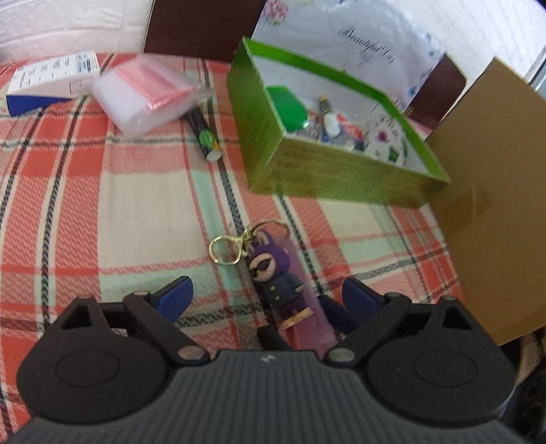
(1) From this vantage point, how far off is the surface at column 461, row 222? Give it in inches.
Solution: 11.4in.
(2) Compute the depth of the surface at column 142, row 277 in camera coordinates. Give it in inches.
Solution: 5.6in.
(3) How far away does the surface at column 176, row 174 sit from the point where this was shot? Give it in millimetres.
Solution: 196mm.
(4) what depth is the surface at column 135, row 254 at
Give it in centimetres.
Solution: 14.9cm.
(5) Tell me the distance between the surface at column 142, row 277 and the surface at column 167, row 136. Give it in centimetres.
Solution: 13.6cm.
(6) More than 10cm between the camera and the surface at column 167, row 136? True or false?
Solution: True.
